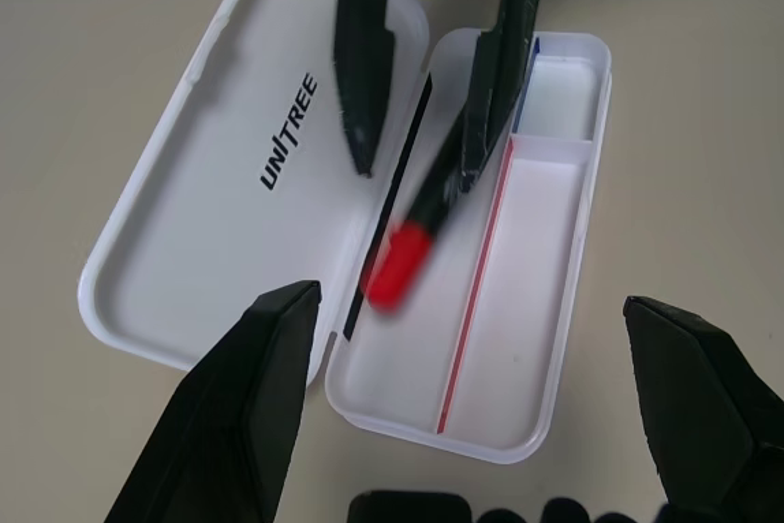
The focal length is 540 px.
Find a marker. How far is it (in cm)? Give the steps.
Location: (411, 241)
Edges: (412, 205), (445, 222)
Size in the image = √((445 - 412)² + (222 - 205)²) = 37 px
Real size ≈ 1.6 cm
Depth = focal length × real size / size in the image = 540 × 1.6 / 37 = 23.4 cm
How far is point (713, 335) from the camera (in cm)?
9.5
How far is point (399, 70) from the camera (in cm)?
25.7
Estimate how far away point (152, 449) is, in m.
0.073
